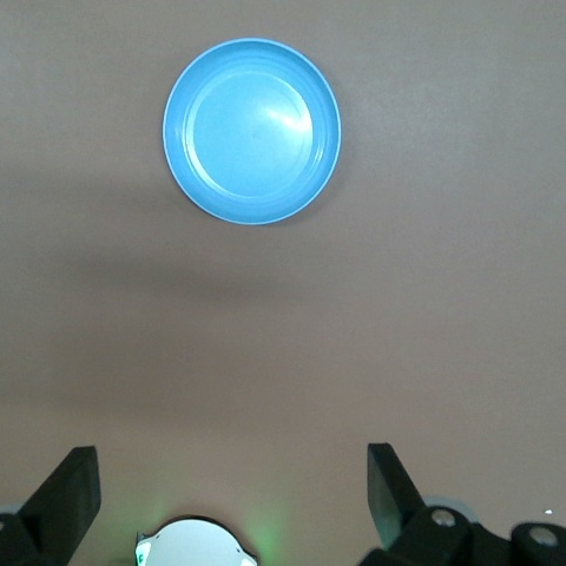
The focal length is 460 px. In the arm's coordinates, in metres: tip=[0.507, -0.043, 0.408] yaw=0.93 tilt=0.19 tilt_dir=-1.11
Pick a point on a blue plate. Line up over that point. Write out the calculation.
Blue plate: at (252, 118)
Spot straight below the gripper: (280, 239)
Error right in the picture ≈ -0.031 m
Error up in the picture ≈ 0.139 m
Picture right, in the arm's axes = (cos(yaw), sin(yaw)) = (cos(0.93), sin(0.93)) = (0.598, 0.802)
Picture up, in the arm's axes = (-sin(yaw), cos(yaw)) = (-0.802, 0.598)
Move = error right · picture right + error up · picture up = -0.031 · (0.598, 0.802) + 0.139 · (-0.802, 0.598) = (-0.130, 0.058) m
Goal = tip + move = (0.507, -0.043) + (-0.130, 0.058) = (0.377, 0.015) m
Distance to move = √((-0.130)² + 0.058²) = 0.142 m
Already lined up (within 0.02 m)? 0.142 ≥ 0.02, so no
